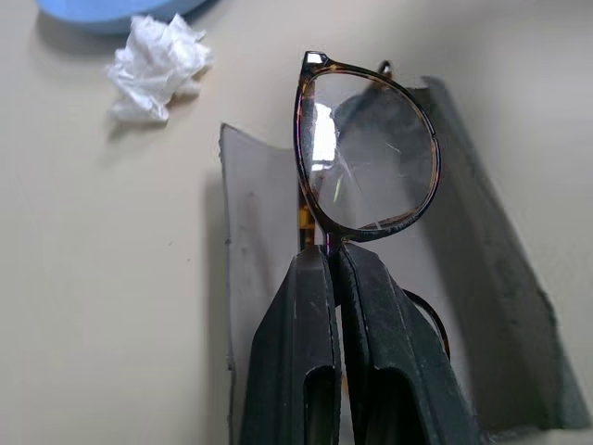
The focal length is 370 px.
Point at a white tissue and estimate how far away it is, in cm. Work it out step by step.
Location: (161, 57)
Opposite edges: (107, 68), (208, 68)
Size in the image = 208 − 107 = 101 px
Real size ≈ 6.5 cm
Depth = focal length × real size ÷ size in the image = 370 × 6.5 ÷ 101 = 23.8 cm
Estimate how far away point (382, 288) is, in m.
0.074
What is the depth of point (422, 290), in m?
0.158
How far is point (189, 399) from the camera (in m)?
0.159
